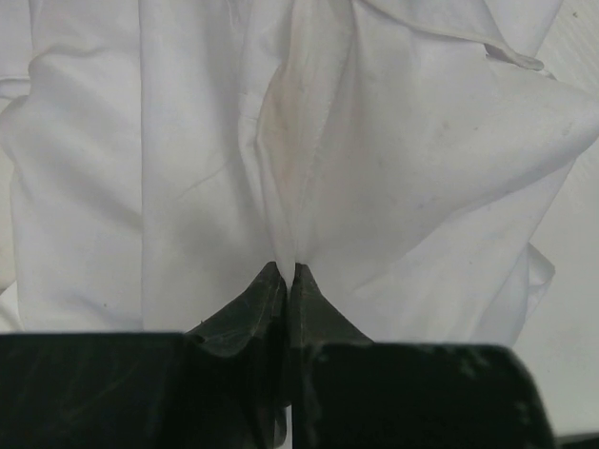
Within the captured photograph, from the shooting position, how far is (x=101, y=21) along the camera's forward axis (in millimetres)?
185

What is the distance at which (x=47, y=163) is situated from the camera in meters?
0.174

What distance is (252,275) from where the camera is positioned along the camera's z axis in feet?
0.544

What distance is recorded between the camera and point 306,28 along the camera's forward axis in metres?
0.185

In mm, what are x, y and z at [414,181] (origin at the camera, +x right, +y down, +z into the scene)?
(54, -20, 174)

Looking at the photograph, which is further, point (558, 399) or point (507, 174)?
point (558, 399)

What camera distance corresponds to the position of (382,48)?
18.1 centimetres

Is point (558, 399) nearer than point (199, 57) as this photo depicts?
No

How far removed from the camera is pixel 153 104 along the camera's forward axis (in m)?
0.158

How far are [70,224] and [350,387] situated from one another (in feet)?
0.590

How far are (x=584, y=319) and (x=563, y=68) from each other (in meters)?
0.157

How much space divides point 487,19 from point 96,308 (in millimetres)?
239

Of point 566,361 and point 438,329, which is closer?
point 438,329

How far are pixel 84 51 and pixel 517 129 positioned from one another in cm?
21.3

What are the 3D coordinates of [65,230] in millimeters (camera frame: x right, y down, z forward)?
(-109, 3, 173)

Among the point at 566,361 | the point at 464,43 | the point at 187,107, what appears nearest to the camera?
the point at 187,107

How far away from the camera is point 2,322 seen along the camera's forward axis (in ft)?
0.706

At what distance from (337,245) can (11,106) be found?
6.61 inches

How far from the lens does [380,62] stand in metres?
0.181

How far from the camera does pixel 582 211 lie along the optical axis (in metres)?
0.227

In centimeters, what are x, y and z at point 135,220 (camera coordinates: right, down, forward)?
(-7.7, -0.2, 17.4)

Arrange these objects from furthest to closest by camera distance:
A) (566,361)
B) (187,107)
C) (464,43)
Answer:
(566,361) → (464,43) → (187,107)
